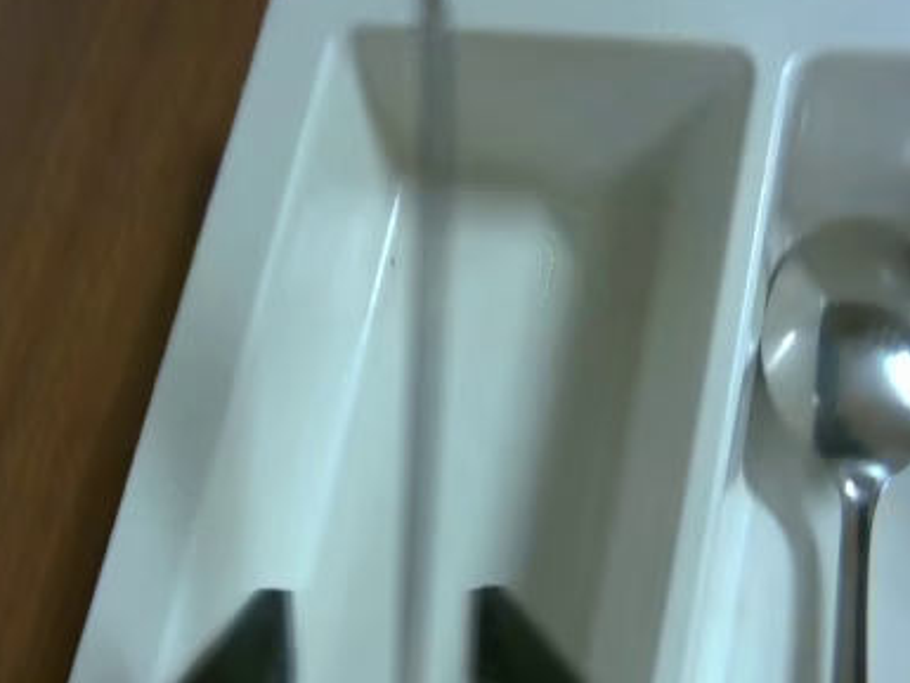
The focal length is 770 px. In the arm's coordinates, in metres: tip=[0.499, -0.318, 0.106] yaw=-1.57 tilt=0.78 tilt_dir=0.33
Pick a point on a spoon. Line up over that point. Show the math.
Spoon: pixel (866, 365)
Going straight down, the gripper lands at: (515, 599)
Offset right in the picture: about 0.085 m
Offset up in the picture: about 0.054 m
Picture right, in the arm's axes = (cos(yaw), sin(yaw)) = (cos(-1.57), sin(-1.57)) = (0.001, -1.000)
Picture up, in the arm's axes = (-sin(yaw), cos(yaw)) = (1.000, 0.001)
Move = offset right * picture right + offset up * picture up = 0.085 * (0.001, -1.000) + 0.054 * (1.000, 0.001) = (0.054, -0.085) m
Target = tip + move = (0.499, -0.318) + (0.054, -0.085) = (0.553, -0.403) m
Distance to move = sqrt(0.054^2 + (-0.085)^2) = 0.101 m
Lined up already (within 0.02 m)? 0.101 >= 0.02, so no
